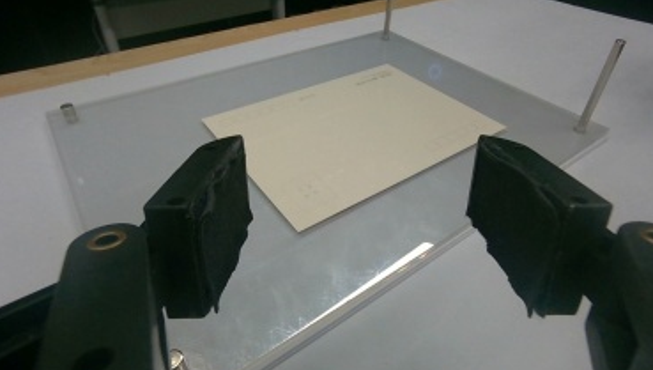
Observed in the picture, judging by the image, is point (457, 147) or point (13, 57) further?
point (13, 57)

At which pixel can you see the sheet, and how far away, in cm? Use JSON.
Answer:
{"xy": [351, 135], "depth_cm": 27.2}

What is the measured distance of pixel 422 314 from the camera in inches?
6.57

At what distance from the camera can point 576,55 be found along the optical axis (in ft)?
1.374

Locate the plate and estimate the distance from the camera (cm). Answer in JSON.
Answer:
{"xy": [138, 154], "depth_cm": 24.7}

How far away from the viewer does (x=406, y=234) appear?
20.2 cm

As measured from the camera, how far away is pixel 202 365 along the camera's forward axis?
14.7 cm

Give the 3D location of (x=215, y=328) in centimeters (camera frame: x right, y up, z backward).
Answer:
(-4.6, -5.9, -15.9)

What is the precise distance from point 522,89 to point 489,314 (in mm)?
252

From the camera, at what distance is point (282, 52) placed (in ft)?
1.269

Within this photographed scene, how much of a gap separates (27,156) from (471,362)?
0.907 ft

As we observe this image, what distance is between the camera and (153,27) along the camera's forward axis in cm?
153.4

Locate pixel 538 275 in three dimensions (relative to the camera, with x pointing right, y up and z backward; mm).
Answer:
(42, -18, -75)

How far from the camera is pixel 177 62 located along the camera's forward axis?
35.8 centimetres

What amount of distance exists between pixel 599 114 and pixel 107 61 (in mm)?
459

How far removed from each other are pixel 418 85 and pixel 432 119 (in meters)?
0.059

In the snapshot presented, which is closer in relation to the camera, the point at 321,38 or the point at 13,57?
the point at 321,38

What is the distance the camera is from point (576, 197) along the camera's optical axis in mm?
70

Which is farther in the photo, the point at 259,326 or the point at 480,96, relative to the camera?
the point at 480,96
